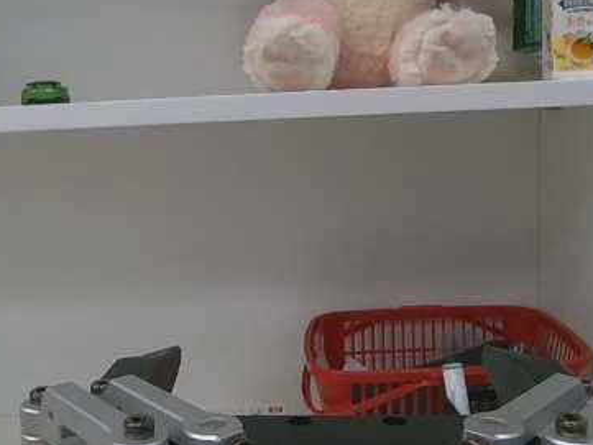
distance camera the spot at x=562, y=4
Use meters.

0.477 m

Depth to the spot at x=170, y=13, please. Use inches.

26.7 in

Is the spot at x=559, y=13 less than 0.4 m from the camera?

No

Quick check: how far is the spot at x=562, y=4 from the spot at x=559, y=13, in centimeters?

0.7 cm

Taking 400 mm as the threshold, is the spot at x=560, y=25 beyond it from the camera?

Yes

